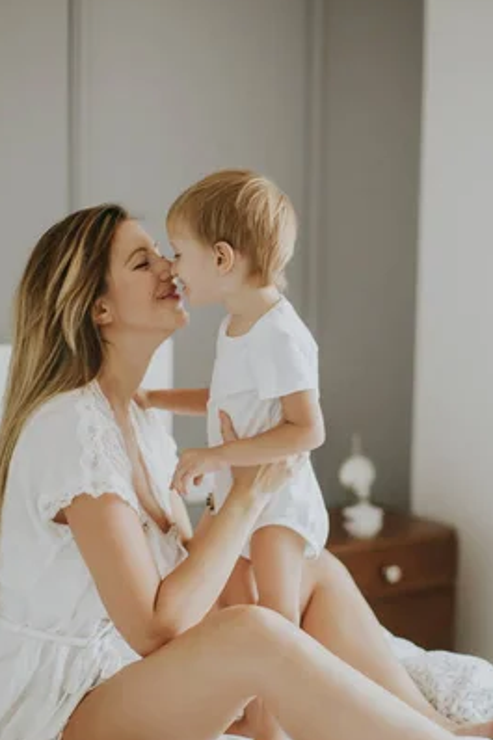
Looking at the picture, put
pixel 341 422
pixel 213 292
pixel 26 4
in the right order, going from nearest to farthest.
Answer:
pixel 213 292 < pixel 26 4 < pixel 341 422

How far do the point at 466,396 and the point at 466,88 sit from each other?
2.60 ft

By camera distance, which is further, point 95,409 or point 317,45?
point 317,45

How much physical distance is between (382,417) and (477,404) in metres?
0.28

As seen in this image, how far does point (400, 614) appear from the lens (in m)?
3.69

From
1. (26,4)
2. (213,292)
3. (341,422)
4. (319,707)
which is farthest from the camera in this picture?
(341,422)

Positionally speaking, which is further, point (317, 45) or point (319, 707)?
point (317, 45)

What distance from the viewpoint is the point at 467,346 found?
3837 millimetres

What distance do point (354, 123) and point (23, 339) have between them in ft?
6.07

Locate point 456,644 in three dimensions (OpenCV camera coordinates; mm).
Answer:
(560, 731, 3926)

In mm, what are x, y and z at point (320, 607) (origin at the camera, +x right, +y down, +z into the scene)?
(122, 390, 2421)

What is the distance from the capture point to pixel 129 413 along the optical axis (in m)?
2.32

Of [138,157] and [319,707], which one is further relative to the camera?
[138,157]

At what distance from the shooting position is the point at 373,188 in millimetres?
3895

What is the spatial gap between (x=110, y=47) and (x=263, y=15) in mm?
439

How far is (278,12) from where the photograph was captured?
3.70m

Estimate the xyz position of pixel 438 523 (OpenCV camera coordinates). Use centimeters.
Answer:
(50, 40, 385)

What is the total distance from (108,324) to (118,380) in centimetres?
9

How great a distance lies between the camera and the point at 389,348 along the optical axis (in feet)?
13.0

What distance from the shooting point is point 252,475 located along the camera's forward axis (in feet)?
7.21

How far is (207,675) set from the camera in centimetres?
195

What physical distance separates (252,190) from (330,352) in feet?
5.30

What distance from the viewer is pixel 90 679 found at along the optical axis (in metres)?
2.11
